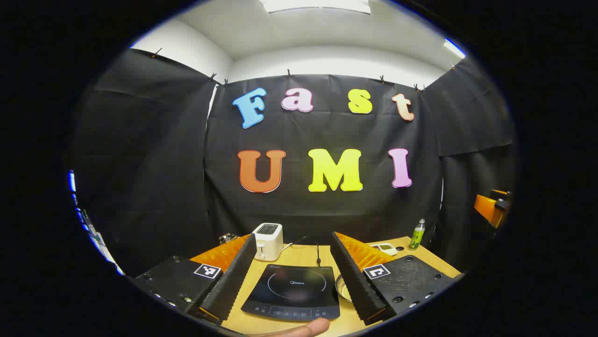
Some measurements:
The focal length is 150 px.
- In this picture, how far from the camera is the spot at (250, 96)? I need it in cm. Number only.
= 99.3
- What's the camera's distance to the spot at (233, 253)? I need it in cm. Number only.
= 9.9
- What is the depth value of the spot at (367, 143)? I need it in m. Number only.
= 0.899
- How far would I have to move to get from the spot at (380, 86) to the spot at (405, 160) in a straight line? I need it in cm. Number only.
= 74.6
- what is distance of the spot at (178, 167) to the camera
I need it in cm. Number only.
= 71.8
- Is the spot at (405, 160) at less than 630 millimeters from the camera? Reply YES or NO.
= NO
